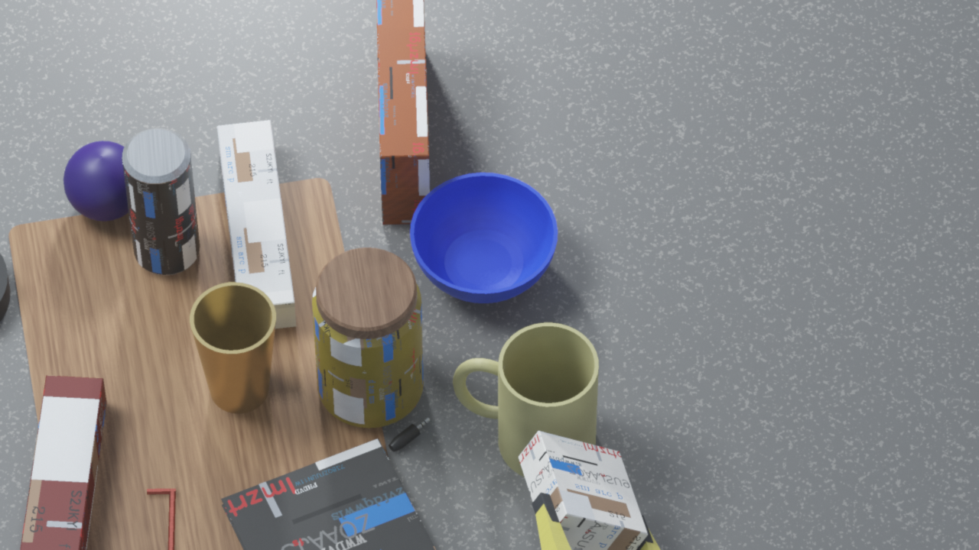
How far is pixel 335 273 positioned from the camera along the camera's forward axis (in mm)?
3152

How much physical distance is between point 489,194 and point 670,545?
340 mm

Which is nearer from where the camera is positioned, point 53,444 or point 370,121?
point 53,444

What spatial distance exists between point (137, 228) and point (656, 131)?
1.444 feet

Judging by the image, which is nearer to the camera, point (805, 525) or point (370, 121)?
point (805, 525)

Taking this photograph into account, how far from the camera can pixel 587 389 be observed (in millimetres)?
3131

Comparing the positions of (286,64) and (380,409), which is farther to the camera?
(286,64)

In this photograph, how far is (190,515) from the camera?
3.19m

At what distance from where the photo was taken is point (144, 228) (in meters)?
3.27

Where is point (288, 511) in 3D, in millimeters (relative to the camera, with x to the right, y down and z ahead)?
(-154, 181, 3185)

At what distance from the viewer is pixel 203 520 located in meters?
3.19

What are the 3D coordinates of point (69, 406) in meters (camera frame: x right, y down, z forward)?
(-0.323, 0.102, 3.207)

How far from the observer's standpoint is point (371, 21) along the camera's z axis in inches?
136.45

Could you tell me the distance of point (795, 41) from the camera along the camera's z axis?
3.45 metres

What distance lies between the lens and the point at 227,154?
10.968 feet

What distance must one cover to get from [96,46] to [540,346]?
51.2 cm

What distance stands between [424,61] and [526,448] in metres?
0.37
